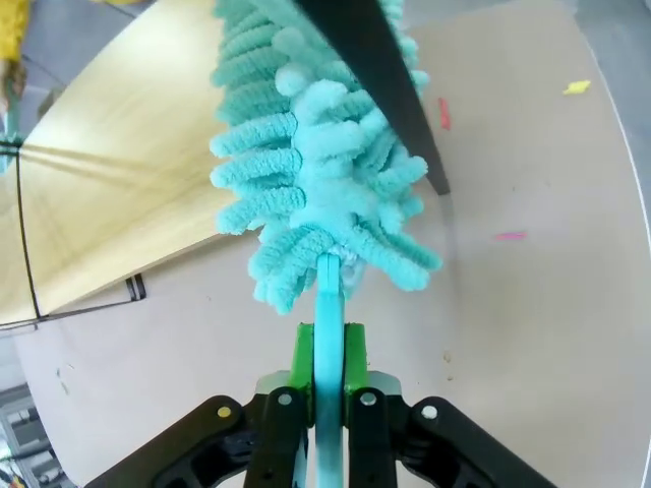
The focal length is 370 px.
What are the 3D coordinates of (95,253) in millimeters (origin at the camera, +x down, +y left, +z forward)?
(2, 196, 269)

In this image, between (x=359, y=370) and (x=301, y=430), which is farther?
(x=359, y=370)

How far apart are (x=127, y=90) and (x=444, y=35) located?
0.289 metres

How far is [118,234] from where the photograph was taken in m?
0.254

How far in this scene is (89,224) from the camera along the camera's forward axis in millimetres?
270

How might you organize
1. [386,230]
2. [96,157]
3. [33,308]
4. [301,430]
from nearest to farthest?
[301,430], [386,230], [96,157], [33,308]

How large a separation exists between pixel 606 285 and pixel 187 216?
1.147 feet

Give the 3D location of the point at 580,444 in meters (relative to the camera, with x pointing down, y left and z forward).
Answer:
(0.199, -0.261, 0.276)

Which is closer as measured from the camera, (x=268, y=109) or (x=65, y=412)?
(x=268, y=109)

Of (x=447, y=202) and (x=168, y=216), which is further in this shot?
(x=447, y=202)

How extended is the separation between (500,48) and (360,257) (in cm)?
29.8

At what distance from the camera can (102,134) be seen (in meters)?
0.258

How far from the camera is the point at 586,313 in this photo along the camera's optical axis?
273 millimetres

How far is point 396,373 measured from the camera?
13.59 inches

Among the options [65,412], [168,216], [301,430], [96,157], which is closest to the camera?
[301,430]

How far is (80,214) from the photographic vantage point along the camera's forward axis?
0.904 ft

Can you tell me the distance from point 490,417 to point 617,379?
0.451 ft

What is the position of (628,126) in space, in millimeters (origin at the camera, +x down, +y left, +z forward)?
(-116, -280, 244)

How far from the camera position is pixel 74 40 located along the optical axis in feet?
5.151

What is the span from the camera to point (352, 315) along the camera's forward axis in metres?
0.357

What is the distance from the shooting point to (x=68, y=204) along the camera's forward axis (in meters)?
0.284

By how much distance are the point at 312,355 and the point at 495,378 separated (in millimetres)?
267

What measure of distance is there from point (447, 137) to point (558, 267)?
0.155 metres
